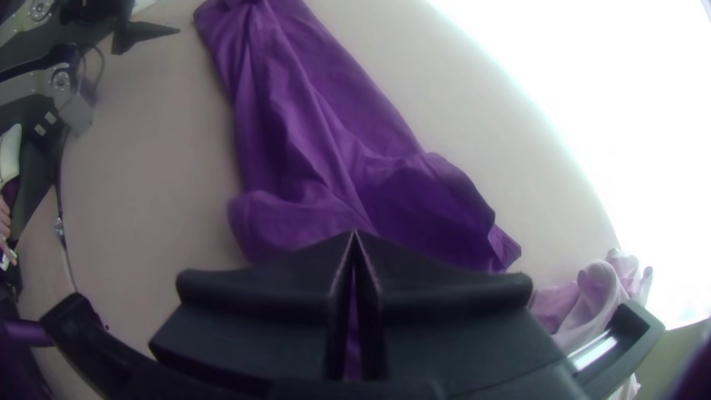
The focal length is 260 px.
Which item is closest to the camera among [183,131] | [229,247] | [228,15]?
[229,247]

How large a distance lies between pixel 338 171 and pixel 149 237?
8.46 inches

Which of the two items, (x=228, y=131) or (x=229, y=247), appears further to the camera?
(x=228, y=131)

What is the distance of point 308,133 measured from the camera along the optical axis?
0.225 m

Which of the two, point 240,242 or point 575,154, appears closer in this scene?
point 240,242

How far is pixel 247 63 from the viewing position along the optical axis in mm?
270

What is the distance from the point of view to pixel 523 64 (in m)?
0.408

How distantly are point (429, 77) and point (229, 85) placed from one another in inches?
10.40

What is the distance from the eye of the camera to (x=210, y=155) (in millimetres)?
241

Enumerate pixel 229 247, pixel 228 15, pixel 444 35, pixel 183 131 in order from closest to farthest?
pixel 229 247 < pixel 183 131 < pixel 228 15 < pixel 444 35

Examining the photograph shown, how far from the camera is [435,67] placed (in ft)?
1.111

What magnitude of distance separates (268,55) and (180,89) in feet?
0.438

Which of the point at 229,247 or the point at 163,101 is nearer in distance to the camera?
the point at 229,247

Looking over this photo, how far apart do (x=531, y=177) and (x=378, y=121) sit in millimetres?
223

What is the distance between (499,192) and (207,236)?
32.2cm

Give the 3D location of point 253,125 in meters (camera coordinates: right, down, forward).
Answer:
(-0.105, -0.045, 0.242)

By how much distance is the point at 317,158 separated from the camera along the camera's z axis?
213 millimetres

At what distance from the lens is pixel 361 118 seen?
27.3cm

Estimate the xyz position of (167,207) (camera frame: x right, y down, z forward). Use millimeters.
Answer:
(-199, 39, 211)

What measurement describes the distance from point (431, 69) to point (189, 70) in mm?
349

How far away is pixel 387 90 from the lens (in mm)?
305

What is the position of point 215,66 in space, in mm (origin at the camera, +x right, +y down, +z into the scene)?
(-193, -142, 290)

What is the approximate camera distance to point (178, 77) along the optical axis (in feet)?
0.909
